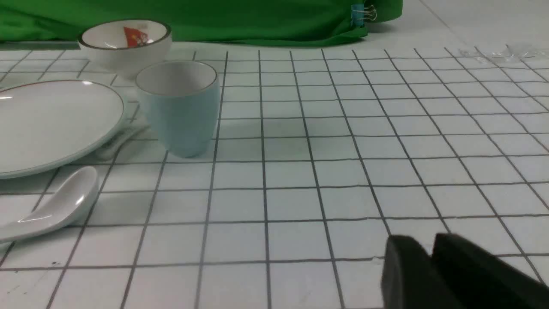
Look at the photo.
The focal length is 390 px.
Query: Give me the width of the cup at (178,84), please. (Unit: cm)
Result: Approximately 6.6 cm.
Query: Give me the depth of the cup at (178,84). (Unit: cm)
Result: Its depth is about 37.7 cm.
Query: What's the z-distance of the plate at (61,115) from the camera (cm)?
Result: Roughly 42.7 cm from the viewpoint.
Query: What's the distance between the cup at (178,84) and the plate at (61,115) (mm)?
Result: Approximately 151 mm.
